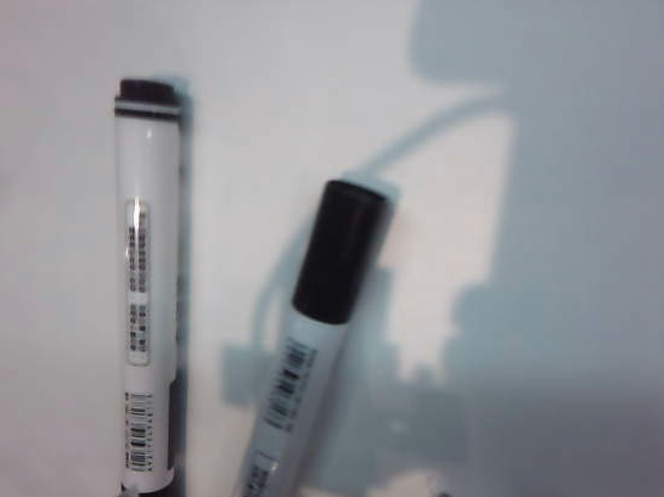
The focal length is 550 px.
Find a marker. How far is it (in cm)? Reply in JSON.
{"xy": [350, 209], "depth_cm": 11.9}
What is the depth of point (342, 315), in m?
0.126
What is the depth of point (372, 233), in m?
0.121
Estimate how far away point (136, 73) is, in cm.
14.9
